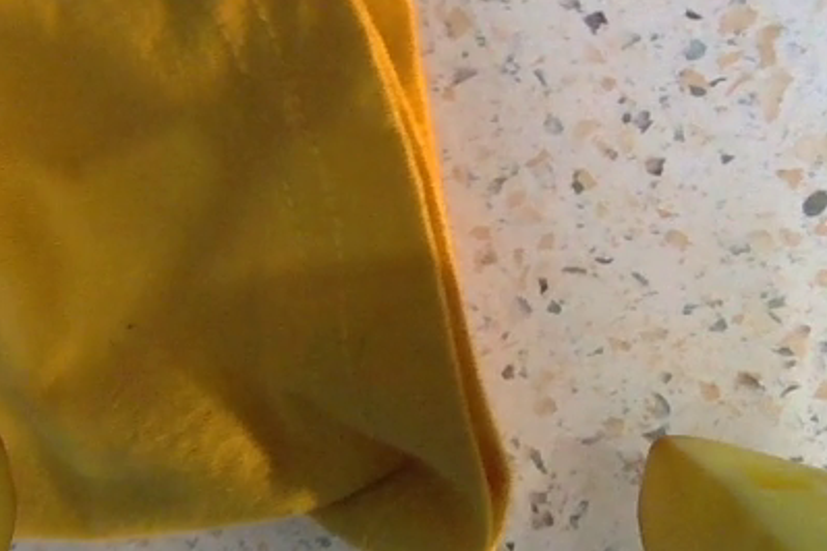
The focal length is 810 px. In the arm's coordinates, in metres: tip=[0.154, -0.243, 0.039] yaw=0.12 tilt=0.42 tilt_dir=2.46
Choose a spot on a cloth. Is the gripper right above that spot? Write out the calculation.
Cloth: at (42, 125)
Going straight down, the gripper lands at: (366, 406)
Gap right in the image ≈ -0.054 m
Gap up in the image ≈ 0.037 m
Image right, in the arm's axes = (cos(yaw), sin(yaw)) = (cos(0.12), sin(0.12)) = (0.993, 0.120)
Image up, in the arm's axes = (-sin(yaw), cos(yaw)) = (-0.120, 0.993)
Move = gap right × image right + gap up × image up = -0.054 × (0.993, 0.120) + 0.037 × (-0.120, 0.993) = (-0.058, 0.030) m
New position = tip + move = (0.154, -0.243) + (-0.058, 0.030) = (0.096, -0.213) m
Length of the move = √((-0.058)² + 0.030²) = 0.065 m
Lined up (within 0.02 m)? 0.065 ≥ 0.02, so no
